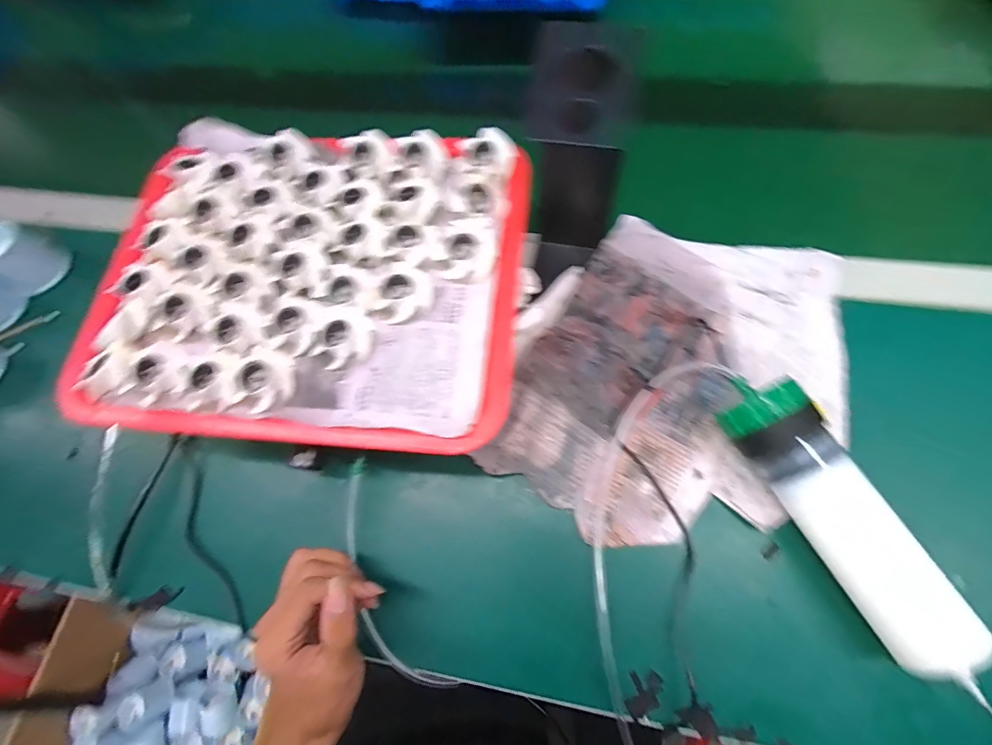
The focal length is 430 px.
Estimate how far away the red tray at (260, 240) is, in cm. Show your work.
Endpoints: (97, 285), (521, 285)
Actual span ≈ 32.3 cm
Apparent span = 521 − 97 = 424 px
Depth = focal length × actual span / apparent span = 430 × 32.3 / 424 = 32.8 cm
